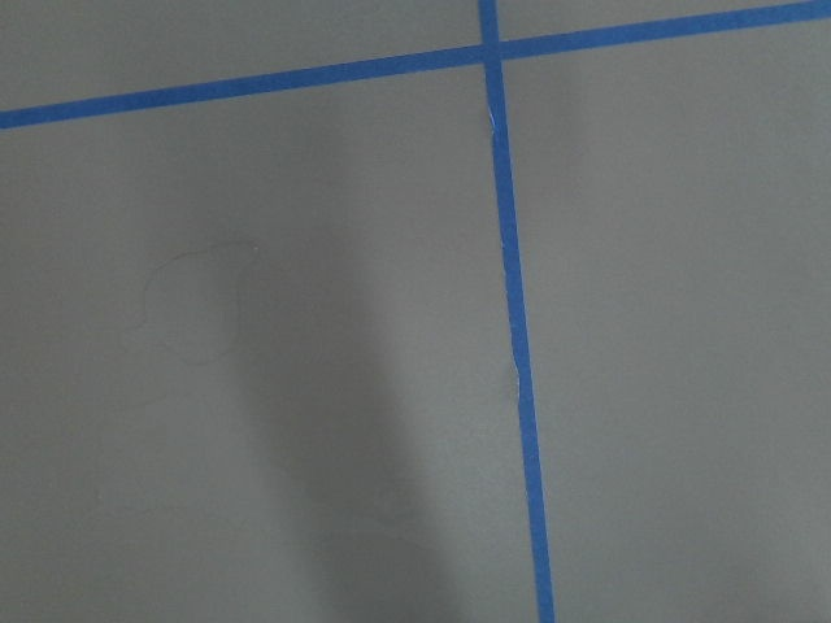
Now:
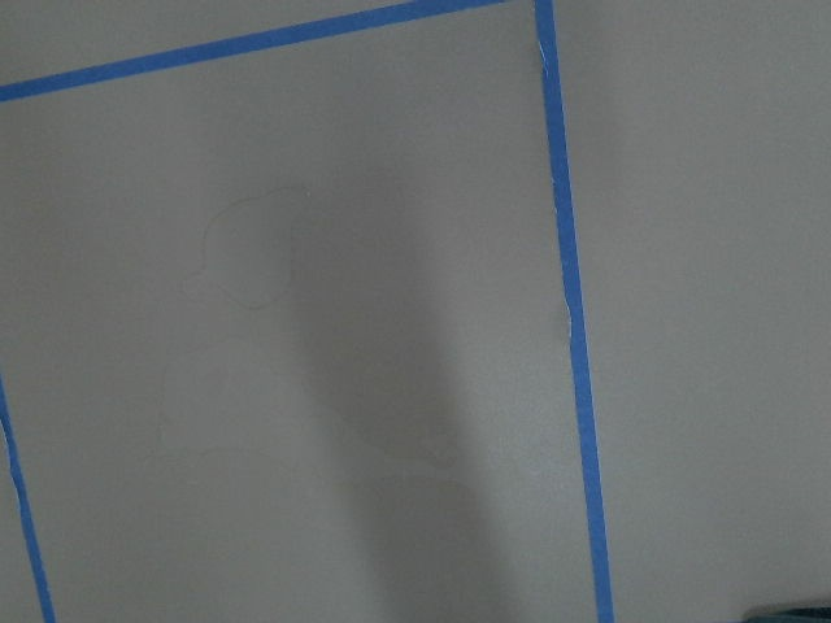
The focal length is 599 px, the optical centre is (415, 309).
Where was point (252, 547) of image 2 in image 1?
[194, 608]
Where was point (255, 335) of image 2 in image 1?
[197, 393]
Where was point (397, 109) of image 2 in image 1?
[348, 168]
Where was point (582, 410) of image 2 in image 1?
[529, 468]
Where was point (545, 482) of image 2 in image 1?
[493, 538]
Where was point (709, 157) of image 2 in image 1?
[652, 226]
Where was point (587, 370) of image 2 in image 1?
[534, 429]
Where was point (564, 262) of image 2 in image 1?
[512, 324]
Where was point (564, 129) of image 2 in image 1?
[513, 194]
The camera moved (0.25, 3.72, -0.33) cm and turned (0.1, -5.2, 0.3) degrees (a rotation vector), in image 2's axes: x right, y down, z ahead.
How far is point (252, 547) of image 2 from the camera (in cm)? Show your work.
Match in image 1: (194, 608)
Lens distortion: small
Corrected for the turn = (194, 608) rotated by (-0.1, 5.2, -0.3) degrees = (255, 602)
Disparity in y = 602 − 547 = 55 px
Pixels from centre = 602 − 309 = 293 px
Depth = (focal length × move down − pixels from centre × move ahead) ÷ disparity = (599 × 3.72 − 293 × (-0.33)) ÷ 55 = (2228.28 − (-96.69)) ÷ 55 = 2324.97 ÷ 55 = 42.3 cm
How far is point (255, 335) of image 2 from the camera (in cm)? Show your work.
Match in image 1: (197, 393)
Lens distortion: small
Corrected for the turn = (197, 393) rotated by (-0.1, 5.2, -0.3) degrees = (257, 393)
Disparity in y = 393 − 335 = 58 px
Pixels from centre = 393 − 309 = 84 px
Depth = (focal length × move down − pixels from centre × move ahead) ÷ disparity = (599 × 3.72 − 84 × (-0.33)) ÷ 58 = (2228.28 − (-27.72)) ÷ 58 = 2256 ÷ 58 = 38.9 cm
